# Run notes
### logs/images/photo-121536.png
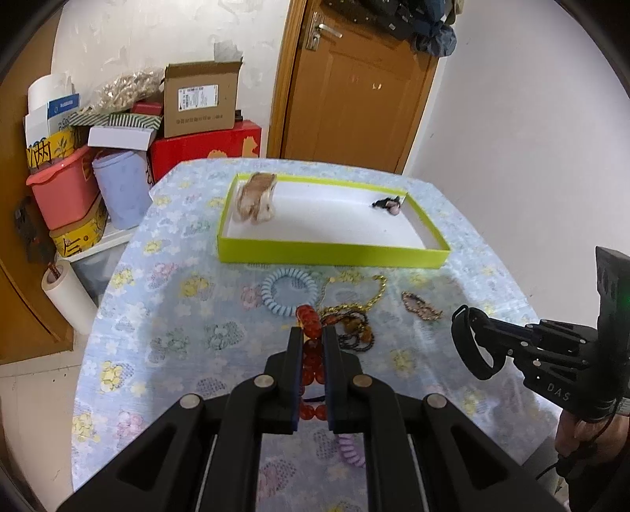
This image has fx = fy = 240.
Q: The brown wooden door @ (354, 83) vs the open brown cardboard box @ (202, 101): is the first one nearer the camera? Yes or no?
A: no
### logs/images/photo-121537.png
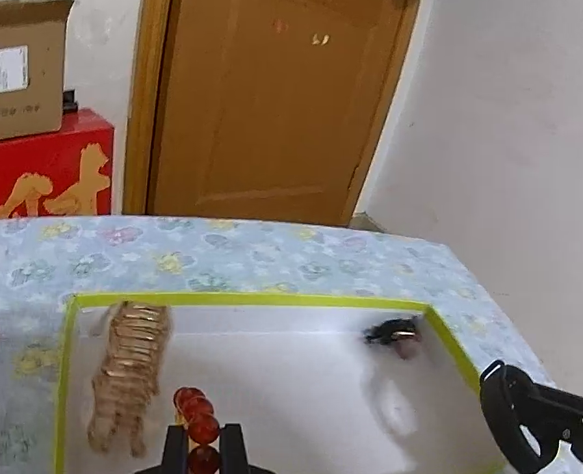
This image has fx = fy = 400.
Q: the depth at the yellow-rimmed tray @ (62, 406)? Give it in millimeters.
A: 154
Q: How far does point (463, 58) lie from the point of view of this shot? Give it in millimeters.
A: 1226
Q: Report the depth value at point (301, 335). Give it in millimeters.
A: 290
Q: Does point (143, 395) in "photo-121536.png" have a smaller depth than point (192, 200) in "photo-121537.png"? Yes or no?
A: yes
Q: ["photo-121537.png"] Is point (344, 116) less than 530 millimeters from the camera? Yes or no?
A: no
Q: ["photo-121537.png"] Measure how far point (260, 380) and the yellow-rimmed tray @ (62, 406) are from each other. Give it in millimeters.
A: 127
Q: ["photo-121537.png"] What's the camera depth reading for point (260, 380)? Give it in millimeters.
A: 243
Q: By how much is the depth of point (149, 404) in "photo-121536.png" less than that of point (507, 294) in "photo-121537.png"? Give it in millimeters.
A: 1072
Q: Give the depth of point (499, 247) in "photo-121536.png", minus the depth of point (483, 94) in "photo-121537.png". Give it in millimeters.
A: -169
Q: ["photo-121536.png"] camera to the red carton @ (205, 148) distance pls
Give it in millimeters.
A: 688
